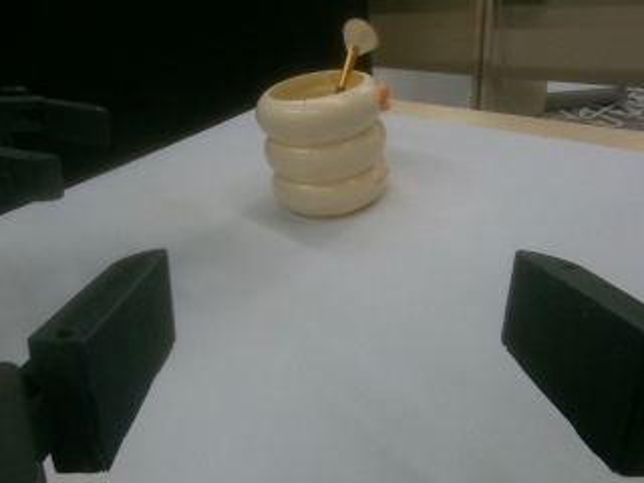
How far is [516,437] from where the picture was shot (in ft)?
0.651

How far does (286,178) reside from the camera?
1.188ft

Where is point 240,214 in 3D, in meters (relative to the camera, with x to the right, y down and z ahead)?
(-0.075, -0.025, 0.396)

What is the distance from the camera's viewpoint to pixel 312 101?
0.321 m

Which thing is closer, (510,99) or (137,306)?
(137,306)

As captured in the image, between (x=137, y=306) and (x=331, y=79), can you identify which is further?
(x=331, y=79)

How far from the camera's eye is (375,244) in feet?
1.087

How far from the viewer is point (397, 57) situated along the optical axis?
193.1cm

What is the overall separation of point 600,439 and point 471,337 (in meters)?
0.177

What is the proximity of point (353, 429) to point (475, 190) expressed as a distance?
0.242 m

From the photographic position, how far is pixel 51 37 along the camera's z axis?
1.486ft

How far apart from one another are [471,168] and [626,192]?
0.389ft

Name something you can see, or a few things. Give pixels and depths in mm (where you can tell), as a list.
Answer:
- brush (355,51)
- holder (327,141): 332 mm

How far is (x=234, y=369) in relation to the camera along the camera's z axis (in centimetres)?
25.1

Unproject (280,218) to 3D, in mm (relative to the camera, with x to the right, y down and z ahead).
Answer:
(-36, -20, 381)

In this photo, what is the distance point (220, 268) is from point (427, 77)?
78.90 inches

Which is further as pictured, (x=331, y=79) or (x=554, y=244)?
(x=331, y=79)

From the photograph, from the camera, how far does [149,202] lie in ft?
1.446
